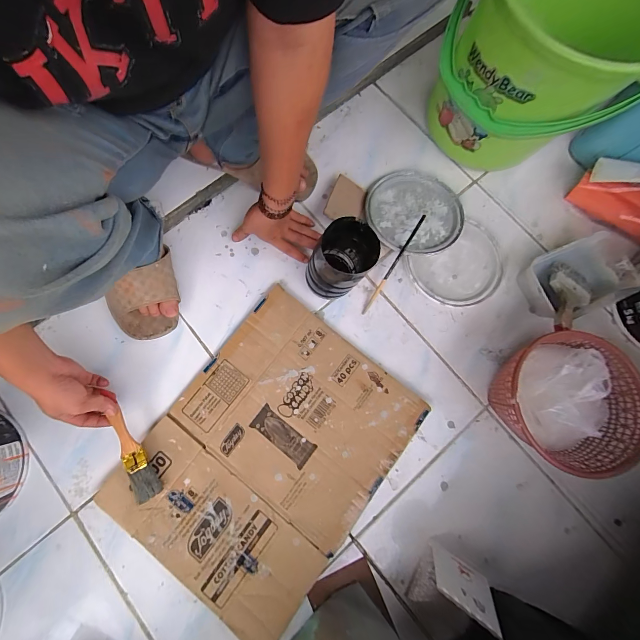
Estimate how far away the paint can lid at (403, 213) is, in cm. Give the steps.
Opposite edges: (364, 211), (464, 211)
Physical span ≈ 18.3 cm
Apparent span = 464 − 364 = 100 px
Focal length ≈ 320 px
Depth = focal length × physical span / apparent span = 320 × 18.3 / 100 = 58.6 cm
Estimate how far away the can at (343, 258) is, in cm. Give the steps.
Opposite edges: (368, 225), (310, 289)
Physical span ≈ 13.6 cm
Apparent span = √((368 − 310)² + (289 − 225)²) = 86 px
Depth = focal length × physical span / apparent span = 320 × 13.6 / 86 = 50.6 cm
